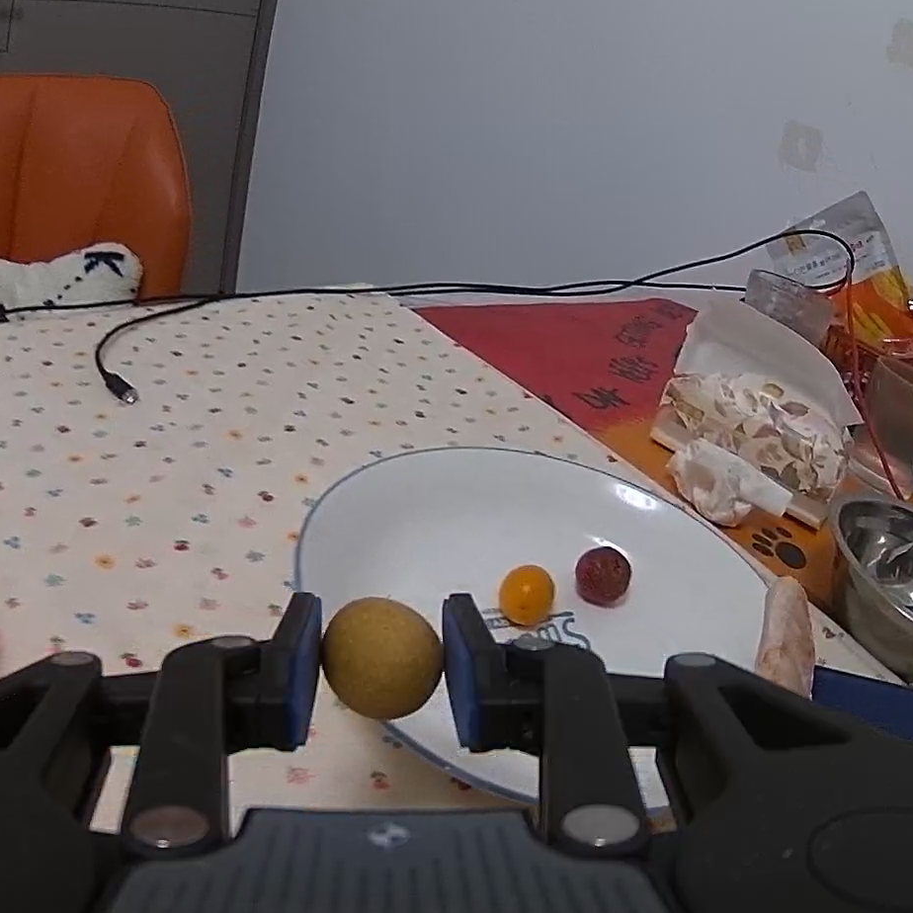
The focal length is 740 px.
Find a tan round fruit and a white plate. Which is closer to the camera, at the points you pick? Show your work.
Tan round fruit: at (379, 648), depth ≈ 13.5 cm
White plate: at (418, 528), depth ≈ 32.8 cm
Comparison: 13.5 < 32.8
Answer: tan round fruit
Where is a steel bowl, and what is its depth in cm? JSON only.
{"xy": [900, 559], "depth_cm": 36.4}
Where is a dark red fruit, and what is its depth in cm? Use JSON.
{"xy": [604, 568], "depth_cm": 31.3}
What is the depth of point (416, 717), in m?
0.244
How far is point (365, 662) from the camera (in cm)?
13.5
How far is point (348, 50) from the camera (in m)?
1.407
